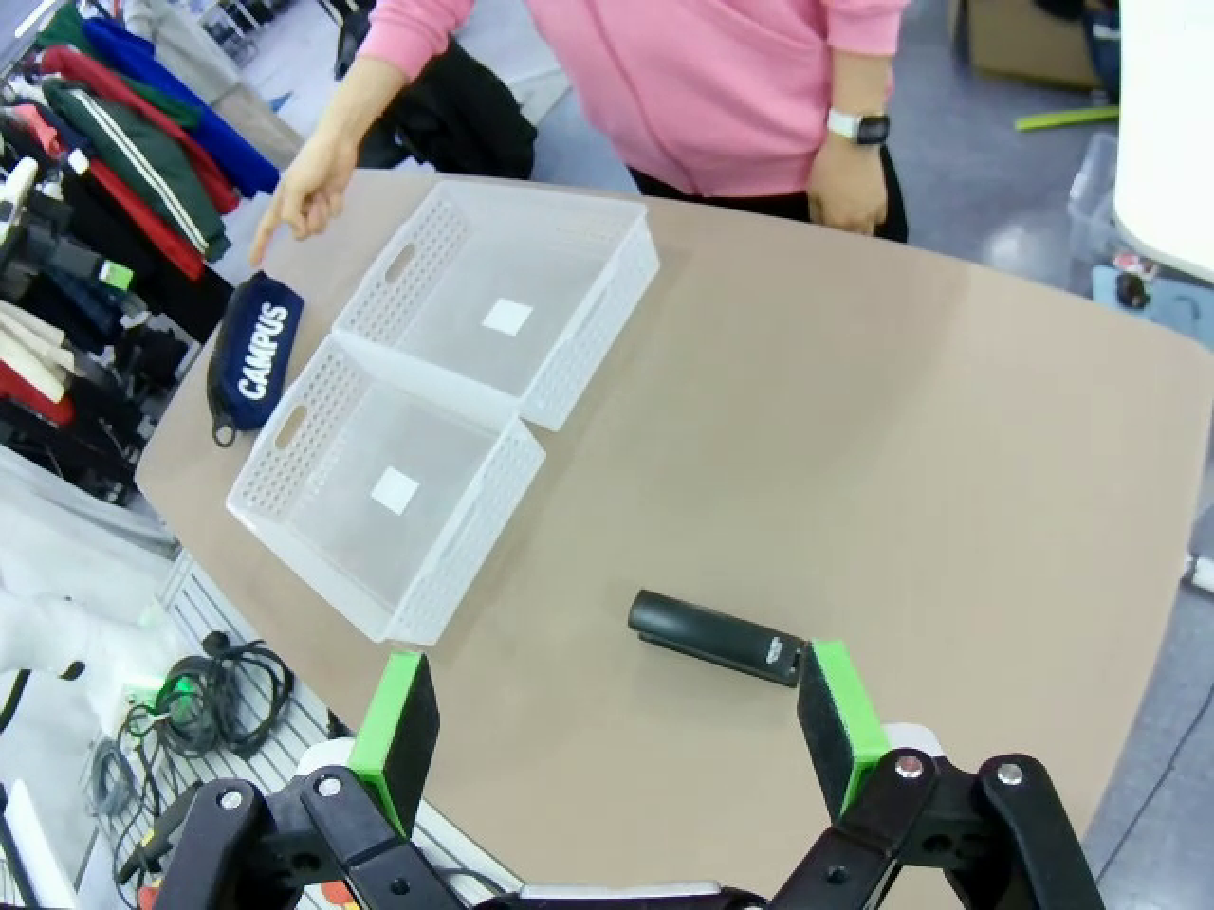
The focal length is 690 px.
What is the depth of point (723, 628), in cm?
42.7
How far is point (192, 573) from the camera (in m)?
0.947
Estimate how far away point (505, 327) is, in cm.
67.9
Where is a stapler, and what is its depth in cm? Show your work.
Location: (719, 639)
Endpoints: (709, 660), (723, 615)
Apparent size = √((723 - 709)² + (660 - 615)²) = 47 px
Actual size ≈ 3.1 cm
Distance = focal length × actual size / apparent size = 690 × 3.1 / 47 = 45.5 cm
